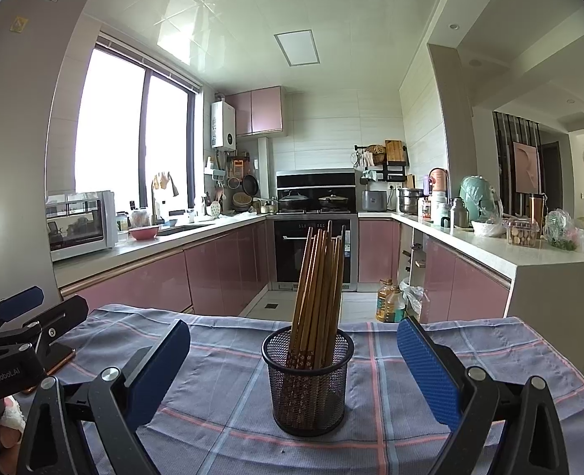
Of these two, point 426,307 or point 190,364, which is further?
point 426,307

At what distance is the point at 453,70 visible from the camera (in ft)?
4.450

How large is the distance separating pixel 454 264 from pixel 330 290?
0.847 meters

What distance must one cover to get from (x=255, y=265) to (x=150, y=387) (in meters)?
2.239

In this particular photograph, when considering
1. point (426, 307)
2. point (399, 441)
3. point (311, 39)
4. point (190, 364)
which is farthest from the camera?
point (311, 39)

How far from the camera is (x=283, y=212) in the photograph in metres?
2.652

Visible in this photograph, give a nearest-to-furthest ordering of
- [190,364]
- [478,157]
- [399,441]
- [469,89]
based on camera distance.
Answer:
1. [399,441]
2. [190,364]
3. [469,89]
4. [478,157]

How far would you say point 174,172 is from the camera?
2151mm

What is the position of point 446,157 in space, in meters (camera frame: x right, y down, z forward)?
(1.098, -0.582, 1.516)

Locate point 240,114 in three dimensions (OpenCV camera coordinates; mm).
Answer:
(-599, -1434, 2693)

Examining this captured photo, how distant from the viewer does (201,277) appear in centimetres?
138.1

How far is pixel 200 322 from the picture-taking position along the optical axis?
1.492 ft

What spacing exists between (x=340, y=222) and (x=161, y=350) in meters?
2.365

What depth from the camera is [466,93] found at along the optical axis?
53.85 inches

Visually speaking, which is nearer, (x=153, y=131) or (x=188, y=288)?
(x=188, y=288)

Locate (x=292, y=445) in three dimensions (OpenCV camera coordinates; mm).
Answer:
(1, 205, 192)

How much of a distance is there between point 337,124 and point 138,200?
226.7cm

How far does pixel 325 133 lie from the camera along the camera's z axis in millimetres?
2811

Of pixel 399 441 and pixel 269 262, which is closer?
pixel 399 441

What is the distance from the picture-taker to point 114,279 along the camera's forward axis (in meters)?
0.740

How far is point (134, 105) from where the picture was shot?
1.513m

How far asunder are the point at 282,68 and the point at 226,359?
2.593 meters

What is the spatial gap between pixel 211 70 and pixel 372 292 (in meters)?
2.724
